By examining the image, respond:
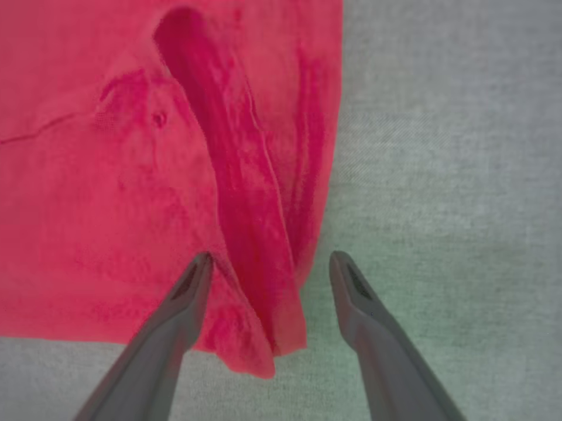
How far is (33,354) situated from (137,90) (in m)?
0.158

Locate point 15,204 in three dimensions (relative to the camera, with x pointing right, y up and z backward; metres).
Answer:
(-0.129, 0.003, -0.129)

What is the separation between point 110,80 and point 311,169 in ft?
0.302

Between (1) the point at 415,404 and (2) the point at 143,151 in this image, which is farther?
(2) the point at 143,151

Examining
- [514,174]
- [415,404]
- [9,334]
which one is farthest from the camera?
[9,334]

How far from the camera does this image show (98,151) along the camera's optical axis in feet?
0.399

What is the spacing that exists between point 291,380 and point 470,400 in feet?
0.243

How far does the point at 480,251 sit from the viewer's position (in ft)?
0.370

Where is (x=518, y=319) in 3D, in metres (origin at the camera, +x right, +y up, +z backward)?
(0.092, -0.042, -0.114)

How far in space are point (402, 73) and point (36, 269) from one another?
186 mm

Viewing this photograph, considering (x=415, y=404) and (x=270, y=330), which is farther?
(x=270, y=330)

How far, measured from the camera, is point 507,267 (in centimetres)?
11.2

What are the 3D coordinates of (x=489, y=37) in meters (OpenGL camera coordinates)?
(0.078, 0.065, -0.108)

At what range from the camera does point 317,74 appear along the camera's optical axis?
10.8 centimetres

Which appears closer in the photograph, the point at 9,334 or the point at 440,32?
the point at 440,32

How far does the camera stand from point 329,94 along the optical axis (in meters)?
0.109

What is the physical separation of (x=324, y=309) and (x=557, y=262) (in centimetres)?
8.9

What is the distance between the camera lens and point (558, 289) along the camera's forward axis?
0.111 metres

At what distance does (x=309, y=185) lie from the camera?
0.112 meters

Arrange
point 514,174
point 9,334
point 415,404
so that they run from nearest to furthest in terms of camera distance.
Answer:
point 415,404 < point 514,174 < point 9,334

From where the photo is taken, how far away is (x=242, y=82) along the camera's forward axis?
0.110m

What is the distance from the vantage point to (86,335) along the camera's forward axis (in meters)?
0.138

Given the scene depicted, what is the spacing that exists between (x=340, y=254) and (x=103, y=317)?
118mm
